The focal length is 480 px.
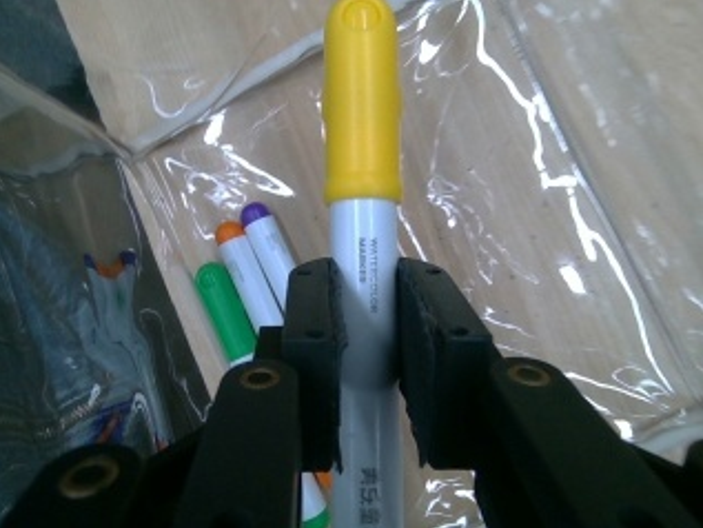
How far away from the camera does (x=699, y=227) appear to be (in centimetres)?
23.3

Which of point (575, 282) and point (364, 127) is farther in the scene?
point (575, 282)

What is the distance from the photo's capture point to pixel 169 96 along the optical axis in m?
0.239

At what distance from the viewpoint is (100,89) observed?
24.0 centimetres

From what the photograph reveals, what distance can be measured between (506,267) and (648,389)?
0.086 meters

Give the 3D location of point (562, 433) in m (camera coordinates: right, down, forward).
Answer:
(0.026, 0.021, 0.062)

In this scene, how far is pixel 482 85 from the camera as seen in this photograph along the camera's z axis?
237 millimetres

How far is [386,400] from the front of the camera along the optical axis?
10.5 cm

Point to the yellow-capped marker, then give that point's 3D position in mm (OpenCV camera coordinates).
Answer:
(362,103), at (3, -39, 117)

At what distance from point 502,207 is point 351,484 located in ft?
0.558

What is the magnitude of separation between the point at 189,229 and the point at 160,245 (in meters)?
0.017

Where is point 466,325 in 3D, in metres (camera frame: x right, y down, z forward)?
(0.019, 0.010, 0.081)

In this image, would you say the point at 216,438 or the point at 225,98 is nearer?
the point at 216,438

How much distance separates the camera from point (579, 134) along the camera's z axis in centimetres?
23.5

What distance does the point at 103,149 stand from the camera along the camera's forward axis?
0.786 feet

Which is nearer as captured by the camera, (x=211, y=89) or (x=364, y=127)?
(x=364, y=127)

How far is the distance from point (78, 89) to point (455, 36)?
19.5cm

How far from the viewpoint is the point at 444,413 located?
80 millimetres
